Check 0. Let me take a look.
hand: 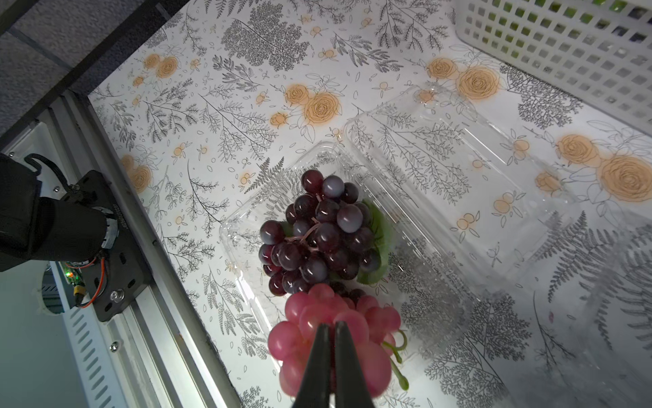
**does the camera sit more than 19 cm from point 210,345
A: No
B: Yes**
B

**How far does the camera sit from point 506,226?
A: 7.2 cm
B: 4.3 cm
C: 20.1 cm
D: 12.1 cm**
C

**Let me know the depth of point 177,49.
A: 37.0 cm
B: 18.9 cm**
A

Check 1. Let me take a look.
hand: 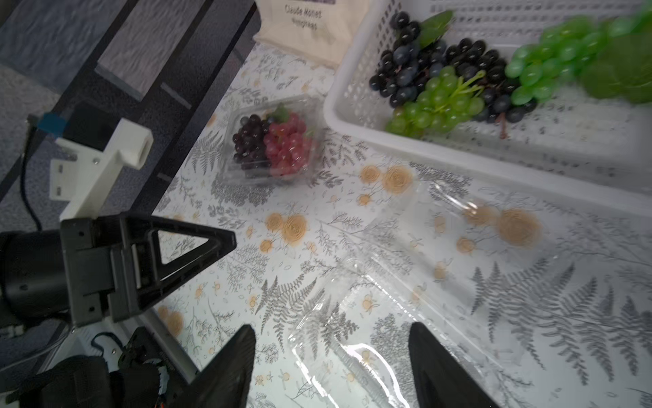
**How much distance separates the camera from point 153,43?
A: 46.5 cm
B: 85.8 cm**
A

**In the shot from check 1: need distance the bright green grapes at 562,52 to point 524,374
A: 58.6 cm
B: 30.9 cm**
B

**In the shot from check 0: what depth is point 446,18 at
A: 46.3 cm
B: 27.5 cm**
B

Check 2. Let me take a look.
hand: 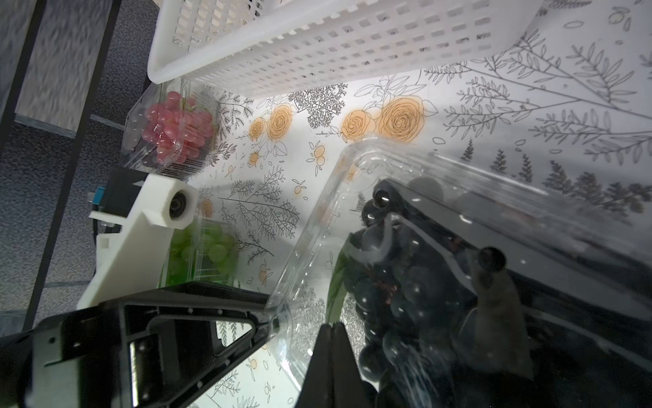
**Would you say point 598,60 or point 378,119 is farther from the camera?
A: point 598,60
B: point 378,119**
B

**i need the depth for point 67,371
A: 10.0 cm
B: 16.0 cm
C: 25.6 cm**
A

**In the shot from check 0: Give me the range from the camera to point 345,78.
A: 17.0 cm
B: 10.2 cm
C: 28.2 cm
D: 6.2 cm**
C

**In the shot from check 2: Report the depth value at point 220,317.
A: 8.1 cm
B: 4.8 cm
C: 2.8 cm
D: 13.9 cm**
D

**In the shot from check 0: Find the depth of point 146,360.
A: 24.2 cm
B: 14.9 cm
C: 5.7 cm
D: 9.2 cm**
A

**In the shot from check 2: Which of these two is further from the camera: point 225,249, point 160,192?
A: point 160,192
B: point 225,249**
B

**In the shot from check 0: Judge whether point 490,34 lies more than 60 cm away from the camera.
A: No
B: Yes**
A

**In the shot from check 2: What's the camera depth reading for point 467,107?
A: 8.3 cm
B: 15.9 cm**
B

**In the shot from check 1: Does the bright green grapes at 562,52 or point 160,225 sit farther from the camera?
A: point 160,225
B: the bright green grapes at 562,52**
B

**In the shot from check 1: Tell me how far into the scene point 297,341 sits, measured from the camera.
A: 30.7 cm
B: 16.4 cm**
A

